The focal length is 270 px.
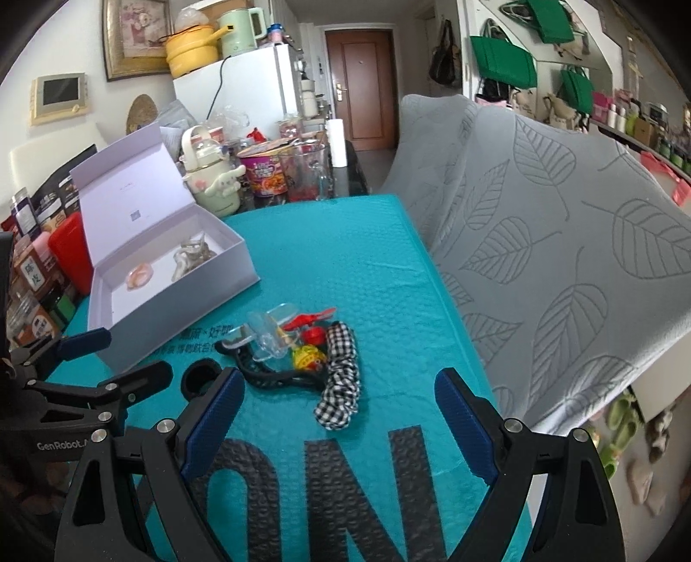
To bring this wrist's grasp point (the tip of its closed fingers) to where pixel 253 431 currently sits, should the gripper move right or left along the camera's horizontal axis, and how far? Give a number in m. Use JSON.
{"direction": "left", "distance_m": 0.067}

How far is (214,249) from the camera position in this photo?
37.1 cm

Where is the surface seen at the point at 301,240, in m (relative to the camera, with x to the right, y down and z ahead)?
(-0.052, -0.075, 0.357)

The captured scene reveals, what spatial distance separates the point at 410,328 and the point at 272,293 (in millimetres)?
154

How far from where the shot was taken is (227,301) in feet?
0.950

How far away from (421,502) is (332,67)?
13.302 ft

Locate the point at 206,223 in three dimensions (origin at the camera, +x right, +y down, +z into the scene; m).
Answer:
(-0.219, -0.118, 0.388)

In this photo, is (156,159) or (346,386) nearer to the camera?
(346,386)

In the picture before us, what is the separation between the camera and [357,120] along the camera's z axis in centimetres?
317.8

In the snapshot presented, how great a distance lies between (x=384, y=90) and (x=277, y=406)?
13.145 ft

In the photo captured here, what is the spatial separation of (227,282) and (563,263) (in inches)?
15.46

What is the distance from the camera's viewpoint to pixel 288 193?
0.439 meters

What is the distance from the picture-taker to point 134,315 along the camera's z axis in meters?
0.213

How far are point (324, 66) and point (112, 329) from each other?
378.4cm

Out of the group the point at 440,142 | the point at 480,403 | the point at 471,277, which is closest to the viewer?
the point at 480,403

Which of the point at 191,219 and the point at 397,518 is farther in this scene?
the point at 191,219

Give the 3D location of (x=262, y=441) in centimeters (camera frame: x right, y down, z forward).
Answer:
(-5.8, 11.0, 17.3)

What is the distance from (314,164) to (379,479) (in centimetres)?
41.8

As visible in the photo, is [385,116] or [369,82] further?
[385,116]

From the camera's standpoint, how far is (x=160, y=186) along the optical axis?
38.1cm

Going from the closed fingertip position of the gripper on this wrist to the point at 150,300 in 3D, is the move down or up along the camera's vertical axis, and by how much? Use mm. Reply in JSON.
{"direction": "up", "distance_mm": 31}

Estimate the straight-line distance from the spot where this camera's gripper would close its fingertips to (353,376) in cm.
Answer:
5.4

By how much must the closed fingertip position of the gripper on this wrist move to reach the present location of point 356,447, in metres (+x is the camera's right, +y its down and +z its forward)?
(0.010, 0.070, 0.036)

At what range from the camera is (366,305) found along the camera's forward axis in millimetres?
259

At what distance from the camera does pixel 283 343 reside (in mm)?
213

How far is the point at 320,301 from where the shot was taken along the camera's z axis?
10.77 inches

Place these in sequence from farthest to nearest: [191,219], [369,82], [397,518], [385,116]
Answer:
[385,116], [369,82], [191,219], [397,518]
